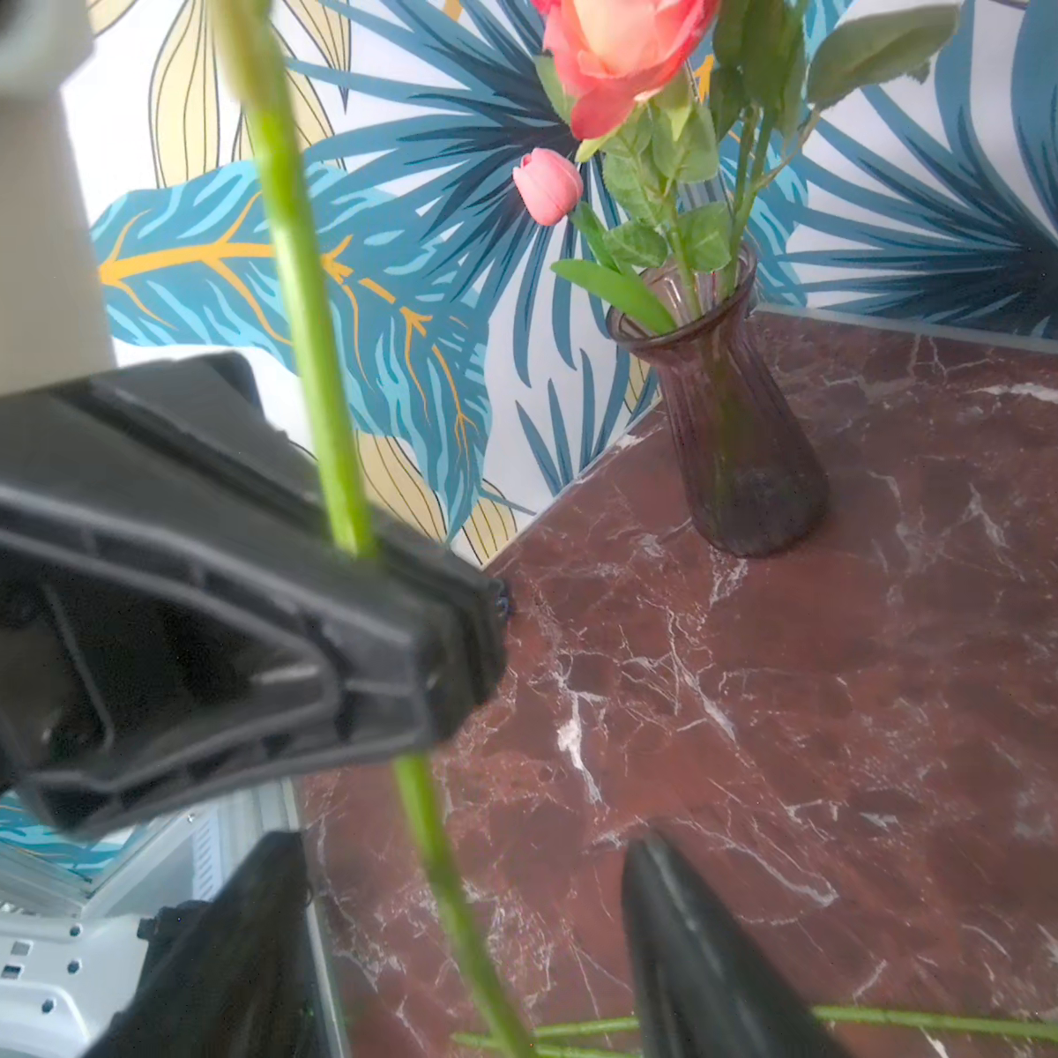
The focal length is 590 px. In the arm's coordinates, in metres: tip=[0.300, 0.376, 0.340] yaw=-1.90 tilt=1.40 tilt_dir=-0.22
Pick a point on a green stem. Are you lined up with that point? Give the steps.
Green stem: pixel (353, 526)
Going straight down, the gripper lands at: (462, 859)
Error right in the picture ~ 0.017 m, ignoring height (the point only appears left of the landing spot because of the viewpoint)
Error up in the picture ~ 0.008 m
Picture right, in the arm's axes = (cos(yaw), sin(yaw)) = (cos(-1.90), sin(-1.90)) = (-0.323, -0.946)
Picture up, in the arm's axes = (-sin(yaw), cos(yaw)) = (0.946, -0.323)
Move = error right * picture right + error up * picture up = 0.017 * (-0.323, -0.946) + 0.008 * (0.946, -0.323) = (0.002, -0.019) m
Goal = tip + move = (0.300, 0.376) + (0.002, -0.019) = (0.302, 0.357) m
Distance to move = sqrt(0.002**2 + (-0.019)**2) = 0.019 m
Lined up (within 0.02 m)? 0.019 < 0.02, so yes
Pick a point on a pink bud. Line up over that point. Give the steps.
Pink bud: pixel (547, 178)
Going straight down, the gripper lands at: (462, 859)
Error right in the picture ~ 0.058 m
Error up in the picture ~ 0.382 m
Picture right, in the arm's axes = (cos(yaw), sin(yaw)) = (cos(-1.90), sin(-1.90)) = (-0.323, -0.946)
Picture up, in the arm's axes = (-sin(yaw), cos(yaw)) = (0.946, -0.323)
Move = error right * picture right + error up * picture up = 0.058 * (-0.323, -0.946) + 0.382 * (0.946, -0.323) = (0.343, -0.178) m
Goal = tip + move = (0.300, 0.376) + (0.343, -0.178) = (0.643, 0.198) m
Distance to move = sqrt(0.343**2 + (-0.178)**2) = 0.386 m
Lined up before the move (within 0.02 m)? 0.386 >= 0.02, so no
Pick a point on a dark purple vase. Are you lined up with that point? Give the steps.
Dark purple vase: pixel (752, 472)
Going straight down, the gripper lands at: (462, 859)
Error right in the picture ~ 0.111 m
Error up in the picture ~ 0.328 m
Picture right, in the arm's axes = (cos(yaw), sin(yaw)) = (cos(-1.90), sin(-1.90)) = (-0.323, -0.946)
Picture up, in the arm's axes = (-sin(yaw), cos(yaw)) = (0.946, -0.323)
Move = error right * picture right + error up * picture up = 0.111 * (-0.323, -0.946) + 0.328 * (0.946, -0.323) = (0.274, -0.211) m
Goal = tip + move = (0.300, 0.376) + (0.274, -0.211) = (0.574, 0.165) m
Distance to move = sqrt(0.274**2 + (-0.211)**2) = 0.346 m
Lined up (within 0.02 m)? 0.346 >= 0.02, so no
